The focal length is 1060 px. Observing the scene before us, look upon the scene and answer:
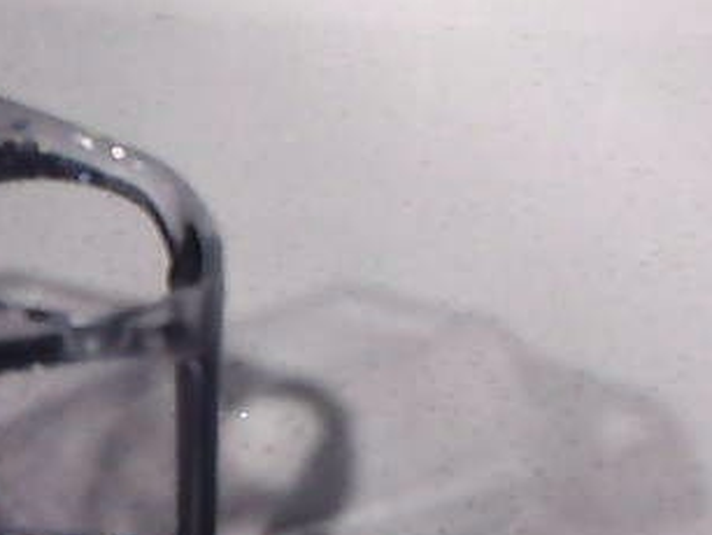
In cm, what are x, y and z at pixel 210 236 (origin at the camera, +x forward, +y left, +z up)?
(22.6, 3.1, 0.7)

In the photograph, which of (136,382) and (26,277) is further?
(26,277)

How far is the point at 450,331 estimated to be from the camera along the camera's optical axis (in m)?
0.212

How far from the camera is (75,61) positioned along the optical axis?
0.280 meters

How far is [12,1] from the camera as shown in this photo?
0.301 m

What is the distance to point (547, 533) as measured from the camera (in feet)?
0.591

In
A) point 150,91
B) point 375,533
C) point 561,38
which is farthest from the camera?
point 561,38

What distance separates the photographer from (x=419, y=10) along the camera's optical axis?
11.91 inches

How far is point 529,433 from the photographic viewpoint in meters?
0.195

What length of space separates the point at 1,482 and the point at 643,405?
0.380ft

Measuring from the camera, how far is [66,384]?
0.661 feet

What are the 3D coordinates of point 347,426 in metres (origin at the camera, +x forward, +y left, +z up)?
(0.195, 0.001, -0.029)

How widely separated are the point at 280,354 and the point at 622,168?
0.098 metres

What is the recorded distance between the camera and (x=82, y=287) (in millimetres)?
220

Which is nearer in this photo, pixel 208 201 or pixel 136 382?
pixel 136 382

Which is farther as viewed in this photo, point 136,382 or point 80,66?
point 80,66

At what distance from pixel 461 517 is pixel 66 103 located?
0.491ft

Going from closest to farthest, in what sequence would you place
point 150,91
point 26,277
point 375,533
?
point 375,533
point 26,277
point 150,91

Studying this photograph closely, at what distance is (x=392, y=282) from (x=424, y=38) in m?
0.098

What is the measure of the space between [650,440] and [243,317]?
8.2 cm

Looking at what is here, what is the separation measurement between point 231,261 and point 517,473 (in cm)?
7.6

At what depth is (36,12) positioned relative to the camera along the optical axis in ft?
0.976

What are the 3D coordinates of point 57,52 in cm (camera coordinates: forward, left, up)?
(28.3, 8.0, 5.8)
